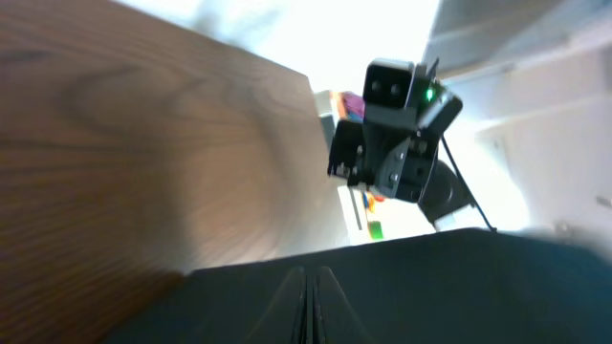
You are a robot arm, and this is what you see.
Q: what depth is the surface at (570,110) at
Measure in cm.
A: 247.0 cm.
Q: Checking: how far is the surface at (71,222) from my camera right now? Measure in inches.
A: 8.6 in.
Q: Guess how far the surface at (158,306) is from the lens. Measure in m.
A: 0.259 m.
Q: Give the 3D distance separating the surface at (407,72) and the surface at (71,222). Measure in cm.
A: 29.4 cm.
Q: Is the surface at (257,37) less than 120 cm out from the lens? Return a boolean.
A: True
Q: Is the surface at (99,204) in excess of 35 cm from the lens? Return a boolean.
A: False
